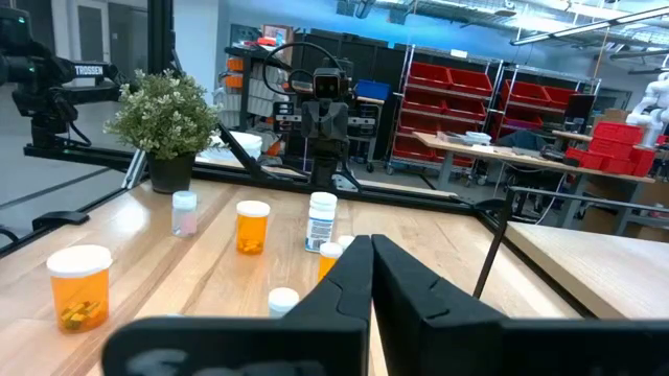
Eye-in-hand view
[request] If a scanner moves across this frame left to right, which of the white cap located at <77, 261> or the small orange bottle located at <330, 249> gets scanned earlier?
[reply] the white cap
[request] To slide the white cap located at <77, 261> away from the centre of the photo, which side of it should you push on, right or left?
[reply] right
